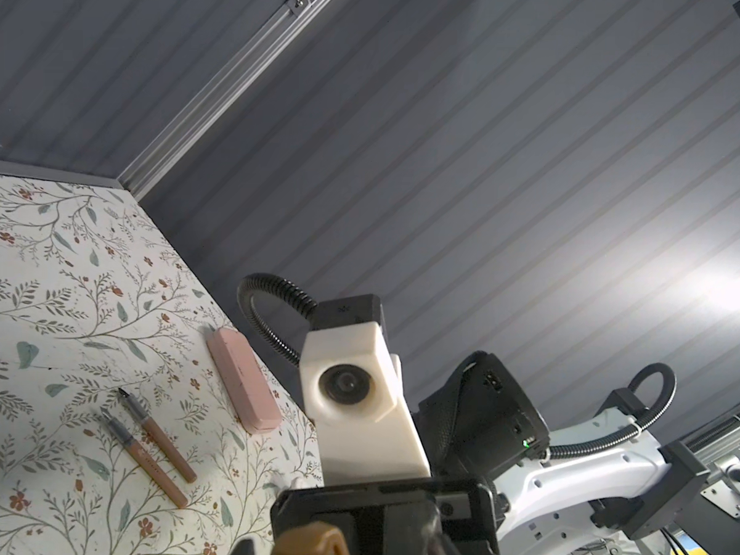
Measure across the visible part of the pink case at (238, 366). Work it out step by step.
Physical size ≈ 16.4 cm
Edges: (221, 329), (267, 431)
Size in the image = sqrt((267 - 221)^2 + (431 - 329)^2) = 112 px
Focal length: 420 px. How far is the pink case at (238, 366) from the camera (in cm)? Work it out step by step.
Distance = focal length * physical size / size in the image = 420 * 16.4 / 112 = 61.5 cm
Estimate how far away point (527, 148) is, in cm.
70.2
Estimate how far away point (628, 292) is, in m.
0.731
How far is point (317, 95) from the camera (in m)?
0.720
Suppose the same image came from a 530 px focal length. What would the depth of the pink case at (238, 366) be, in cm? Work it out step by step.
Distance = focal length * physical size / size in the image = 530 * 16.4 / 112 = 77.6 cm
